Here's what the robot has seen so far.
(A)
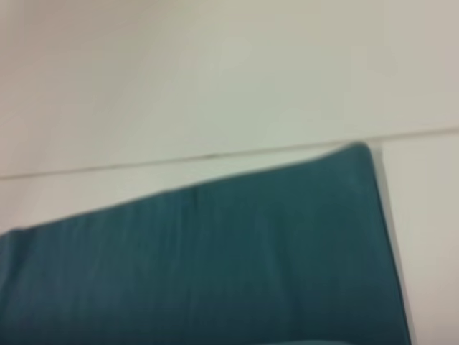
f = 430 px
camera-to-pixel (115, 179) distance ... 17 inches
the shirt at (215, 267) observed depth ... 13 inches
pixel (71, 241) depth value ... 16 inches
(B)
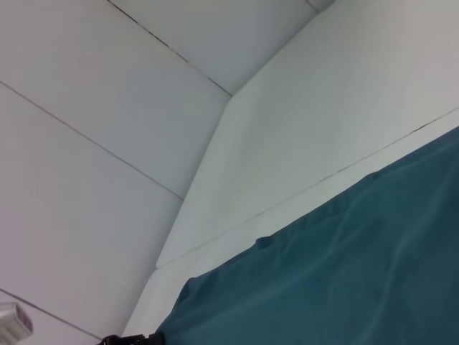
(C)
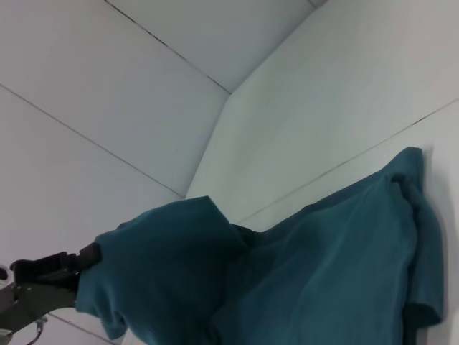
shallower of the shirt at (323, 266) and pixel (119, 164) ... the shirt at (323, 266)
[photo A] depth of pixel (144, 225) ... 15 inches
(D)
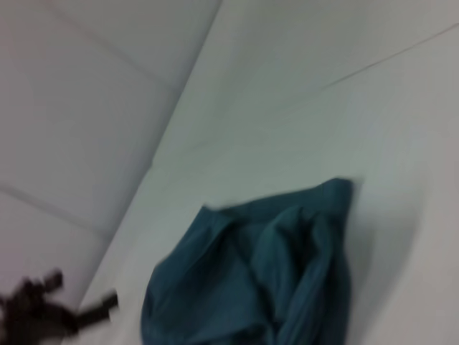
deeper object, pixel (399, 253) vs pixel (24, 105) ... pixel (24, 105)
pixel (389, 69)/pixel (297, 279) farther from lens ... pixel (389, 69)
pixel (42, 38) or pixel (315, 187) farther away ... pixel (42, 38)
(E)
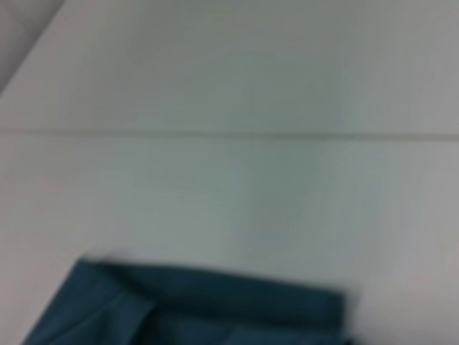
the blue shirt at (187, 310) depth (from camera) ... 13 inches
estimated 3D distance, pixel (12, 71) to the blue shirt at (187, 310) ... 23 inches
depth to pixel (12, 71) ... 28 inches
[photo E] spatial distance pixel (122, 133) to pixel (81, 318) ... 8 inches
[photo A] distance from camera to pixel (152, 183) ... 16 inches
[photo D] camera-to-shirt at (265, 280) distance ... 14 inches
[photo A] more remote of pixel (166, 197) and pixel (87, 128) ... pixel (87, 128)
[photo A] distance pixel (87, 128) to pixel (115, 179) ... 4 inches
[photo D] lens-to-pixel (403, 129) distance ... 15 inches
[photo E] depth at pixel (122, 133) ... 19 inches
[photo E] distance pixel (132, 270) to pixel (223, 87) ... 8 inches
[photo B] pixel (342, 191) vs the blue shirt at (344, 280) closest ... the blue shirt at (344, 280)
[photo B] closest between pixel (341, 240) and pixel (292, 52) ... pixel (341, 240)
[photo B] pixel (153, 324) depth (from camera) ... 31 inches
